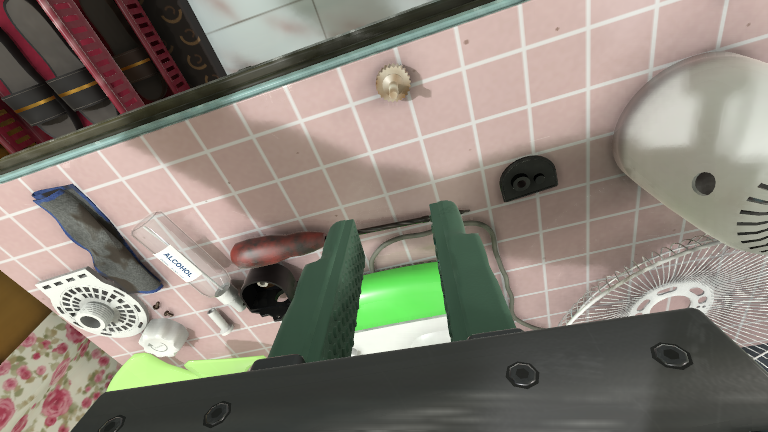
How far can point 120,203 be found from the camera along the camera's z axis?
1.221 feet

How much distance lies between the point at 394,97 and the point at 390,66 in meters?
0.035

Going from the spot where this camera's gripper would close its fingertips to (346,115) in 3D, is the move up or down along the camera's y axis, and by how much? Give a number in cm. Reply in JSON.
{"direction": "up", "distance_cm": 9.4}

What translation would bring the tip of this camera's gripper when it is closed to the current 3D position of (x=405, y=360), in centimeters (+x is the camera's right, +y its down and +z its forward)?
(-0.1, 1.8, -9.0)

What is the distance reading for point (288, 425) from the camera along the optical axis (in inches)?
2.22

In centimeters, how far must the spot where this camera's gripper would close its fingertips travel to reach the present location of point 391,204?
22.0

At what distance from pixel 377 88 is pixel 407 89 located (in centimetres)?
2.4

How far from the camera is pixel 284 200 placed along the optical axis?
1.211ft

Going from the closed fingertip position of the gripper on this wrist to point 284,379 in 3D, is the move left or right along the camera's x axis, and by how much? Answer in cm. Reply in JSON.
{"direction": "left", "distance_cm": 2.3}

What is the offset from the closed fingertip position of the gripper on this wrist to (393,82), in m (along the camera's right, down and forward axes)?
(0.002, -0.109, 0.126)

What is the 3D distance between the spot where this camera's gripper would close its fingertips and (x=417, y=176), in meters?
0.207

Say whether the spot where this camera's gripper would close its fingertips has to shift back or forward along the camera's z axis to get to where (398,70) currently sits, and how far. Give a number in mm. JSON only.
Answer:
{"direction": "forward", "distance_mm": 127}

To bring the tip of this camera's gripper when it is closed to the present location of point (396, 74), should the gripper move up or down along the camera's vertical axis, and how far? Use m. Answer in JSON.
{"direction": "up", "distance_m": 0.116}

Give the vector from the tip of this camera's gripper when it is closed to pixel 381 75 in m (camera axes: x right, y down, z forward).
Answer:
(-0.007, -0.115, 0.130)

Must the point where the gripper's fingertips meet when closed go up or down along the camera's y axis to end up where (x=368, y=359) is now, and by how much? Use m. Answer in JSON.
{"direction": "down", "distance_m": 0.019}

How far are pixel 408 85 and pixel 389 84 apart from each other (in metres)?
0.016

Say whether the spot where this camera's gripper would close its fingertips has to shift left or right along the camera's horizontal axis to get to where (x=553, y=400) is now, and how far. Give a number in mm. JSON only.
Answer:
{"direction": "right", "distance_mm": 18}

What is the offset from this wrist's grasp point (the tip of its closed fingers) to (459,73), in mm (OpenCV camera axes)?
(56, -123, 144)

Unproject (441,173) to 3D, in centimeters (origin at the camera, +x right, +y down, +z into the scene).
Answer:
(5.5, -4.1, 35.0)

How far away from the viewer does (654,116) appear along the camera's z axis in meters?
0.282
